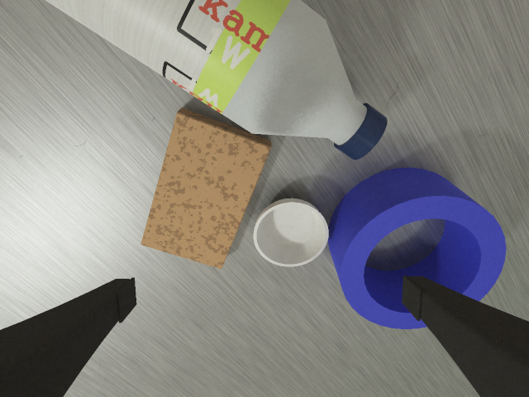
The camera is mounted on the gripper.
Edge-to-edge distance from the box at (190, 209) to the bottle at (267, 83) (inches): 0.6 inches
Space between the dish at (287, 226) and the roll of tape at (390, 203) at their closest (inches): 0.2 inches
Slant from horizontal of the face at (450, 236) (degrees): 90 degrees
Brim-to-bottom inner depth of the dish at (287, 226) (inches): 0.6 inches
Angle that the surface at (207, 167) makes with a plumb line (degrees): 90 degrees
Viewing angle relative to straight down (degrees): 25 degrees
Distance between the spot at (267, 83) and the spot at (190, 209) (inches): 4.6 inches
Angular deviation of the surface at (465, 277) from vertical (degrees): 0 degrees
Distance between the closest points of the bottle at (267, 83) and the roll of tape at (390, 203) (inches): 1.4 inches
